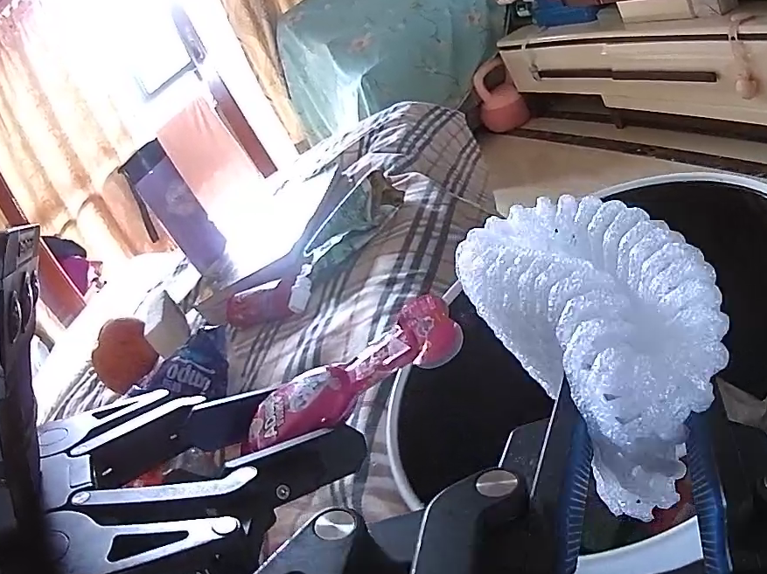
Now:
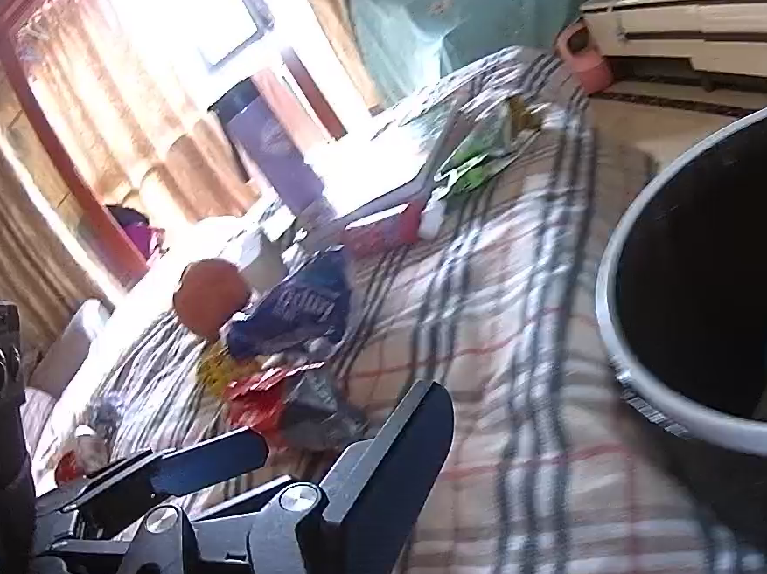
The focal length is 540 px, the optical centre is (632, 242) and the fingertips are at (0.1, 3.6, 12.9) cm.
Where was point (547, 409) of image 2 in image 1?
[349, 498]
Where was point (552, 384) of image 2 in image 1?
[359, 475]
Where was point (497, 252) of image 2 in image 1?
[342, 336]
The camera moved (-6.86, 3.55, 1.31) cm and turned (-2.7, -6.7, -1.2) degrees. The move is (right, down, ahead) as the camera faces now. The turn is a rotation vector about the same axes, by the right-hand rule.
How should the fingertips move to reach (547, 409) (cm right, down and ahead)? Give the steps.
Same point in image 1: (349, 498)
Lens distortion: too large to triangulate
Depth by eye ≈ 20.2 cm
Right of the camera ≈ -3.3 cm
Down from the camera ≈ 6.5 cm
From the fingertips = (right, down, depth) − fingertips = (-3.3, 6.5, 20.2) − (0.1, 3.6, 12.9) = (-3.4, 2.9, 7.3) cm
Between the fingers? no
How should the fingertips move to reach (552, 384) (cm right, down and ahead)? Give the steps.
Same point in image 1: (359, 475)
Lens distortion: too large to triangulate
Depth by eye ≈ 21.0 cm
Right of the camera ≈ -3.2 cm
Down from the camera ≈ 5.7 cm
From the fingertips = (right, down, depth) − fingertips = (-3.2, 5.7, 21.0) − (0.1, 3.6, 12.9) = (-3.3, 2.1, 8.1) cm
Between the fingers? no
